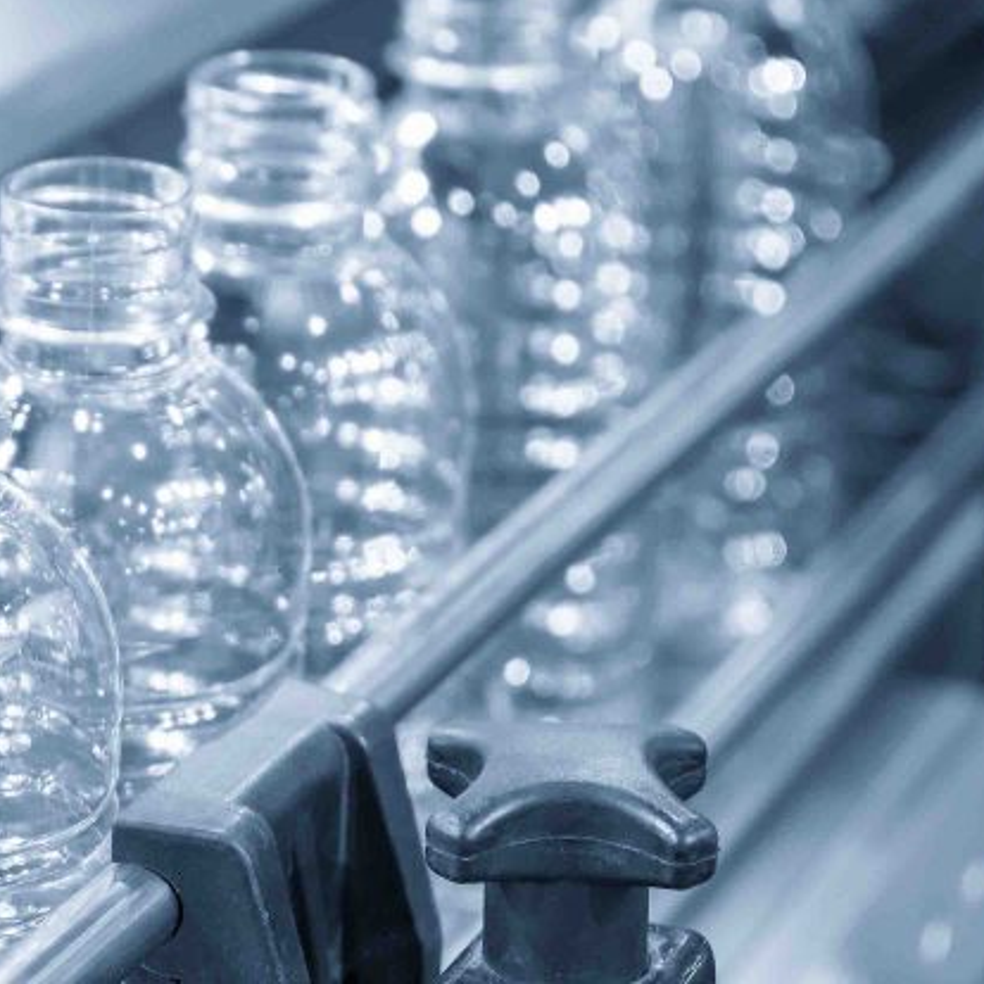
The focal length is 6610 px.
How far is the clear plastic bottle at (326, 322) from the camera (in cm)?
99.4
